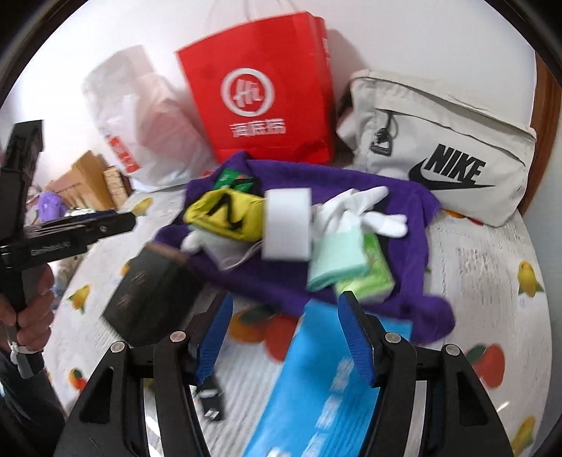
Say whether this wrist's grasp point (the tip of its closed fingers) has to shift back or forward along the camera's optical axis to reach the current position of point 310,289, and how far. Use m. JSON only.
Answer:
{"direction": "forward", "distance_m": 0.094}

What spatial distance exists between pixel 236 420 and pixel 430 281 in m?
0.255

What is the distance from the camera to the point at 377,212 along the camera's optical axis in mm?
253

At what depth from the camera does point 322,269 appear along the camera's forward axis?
215 mm

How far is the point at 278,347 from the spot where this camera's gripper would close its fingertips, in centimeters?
9.8

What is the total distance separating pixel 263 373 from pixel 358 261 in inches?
5.62

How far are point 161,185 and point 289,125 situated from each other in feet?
0.952

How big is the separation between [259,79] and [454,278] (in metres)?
0.376

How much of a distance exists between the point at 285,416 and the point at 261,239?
19.9 cm

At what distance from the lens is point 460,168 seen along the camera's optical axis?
0.209m

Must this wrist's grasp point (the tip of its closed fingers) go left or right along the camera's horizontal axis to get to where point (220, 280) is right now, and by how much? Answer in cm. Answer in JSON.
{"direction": "left", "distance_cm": 7.3}

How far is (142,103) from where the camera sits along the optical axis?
0.858ft

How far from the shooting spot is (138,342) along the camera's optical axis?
0.160 m

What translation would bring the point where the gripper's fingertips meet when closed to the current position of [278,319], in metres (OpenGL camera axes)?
(-0.008, -0.047, -0.087)

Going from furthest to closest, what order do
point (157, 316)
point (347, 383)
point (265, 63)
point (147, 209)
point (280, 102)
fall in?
point (147, 209) > point (280, 102) > point (265, 63) > point (157, 316) > point (347, 383)

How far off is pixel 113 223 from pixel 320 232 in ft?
0.708

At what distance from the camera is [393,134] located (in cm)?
24.3

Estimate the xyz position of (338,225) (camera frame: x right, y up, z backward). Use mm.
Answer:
(61, 16, -244)

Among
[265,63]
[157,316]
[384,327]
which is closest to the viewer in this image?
[384,327]

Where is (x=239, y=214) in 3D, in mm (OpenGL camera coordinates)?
(-61, 32, -277)

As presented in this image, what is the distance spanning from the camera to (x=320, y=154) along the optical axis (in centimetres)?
33.7

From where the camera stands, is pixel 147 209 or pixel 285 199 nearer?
pixel 285 199

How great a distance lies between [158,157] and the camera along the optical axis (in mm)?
338

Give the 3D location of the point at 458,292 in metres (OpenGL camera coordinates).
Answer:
(0.202, -0.062, -0.188)

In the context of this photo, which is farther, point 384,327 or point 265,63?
point 265,63

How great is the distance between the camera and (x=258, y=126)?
320mm

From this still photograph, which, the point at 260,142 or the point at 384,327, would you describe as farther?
the point at 260,142
